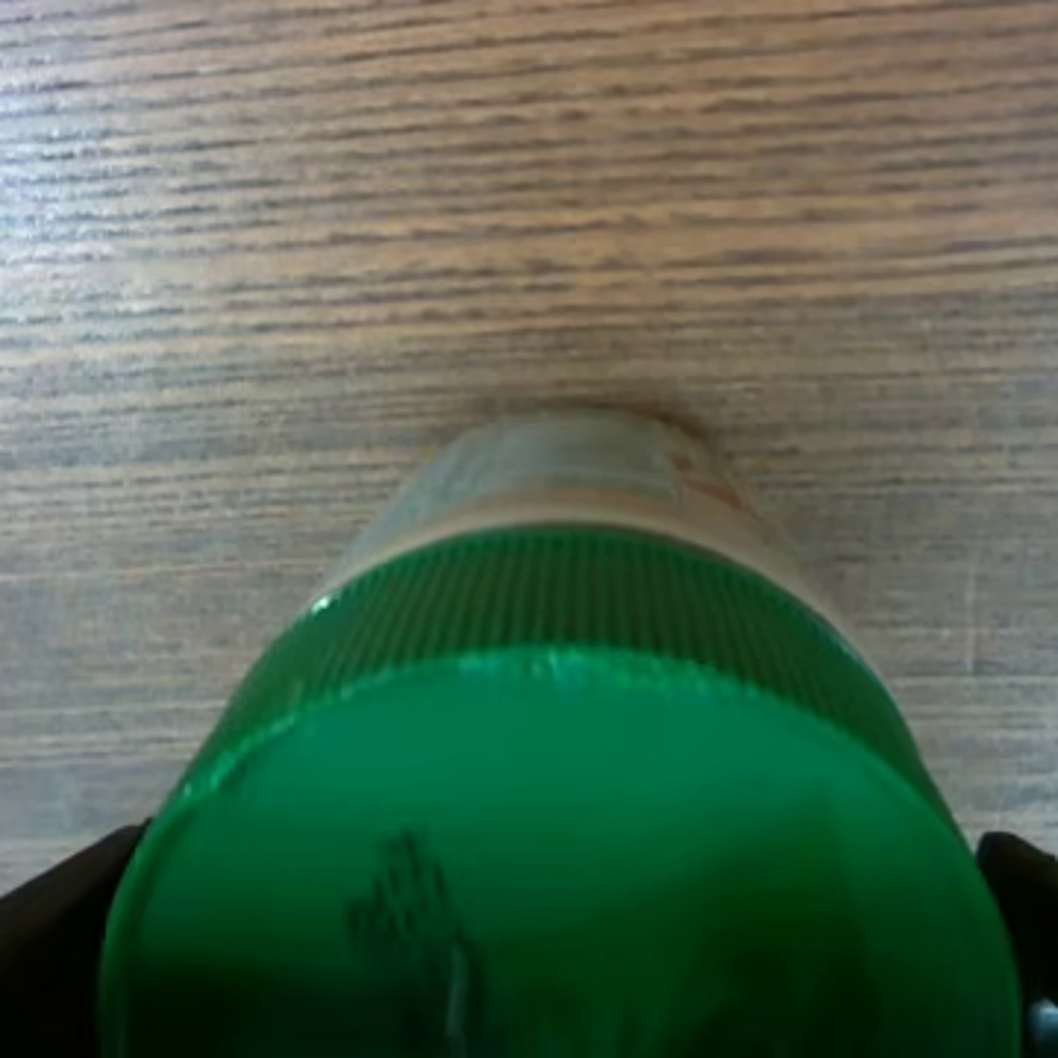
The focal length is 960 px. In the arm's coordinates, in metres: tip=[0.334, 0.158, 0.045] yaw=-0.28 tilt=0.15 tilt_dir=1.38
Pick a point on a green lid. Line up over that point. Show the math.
Green lid: pixel (551, 824)
Where the gripper would land: (572, 649)
Gap right in the picture ≈ -0.001 m
Gap up in the picture ≈ 0.024 m (as if seen from straight overhead; perspective puts the point's pixel below the landing spot)
Picture right, in the arm's axes = (cos(yaw), sin(yaw)) = (cos(-0.28), sin(-0.28)) = (0.961, -0.276)
Picture up, in the arm's axes = (-sin(yaw), cos(yaw)) = (0.276, 0.961)
Move = gap right × picture right + gap up × picture up = -0.001 × (0.961, -0.276) + 0.024 × (0.276, 0.961) = (0.006, 0.023) m
Target = tip + move = (0.334, 0.158) + (0.006, 0.023) = (0.340, 0.181) m
Distance to move = √(0.006² + 0.023²) = 0.024 m
Lined up before moving (within 0.02 m)? 0.024 ≥ 0.02, so no
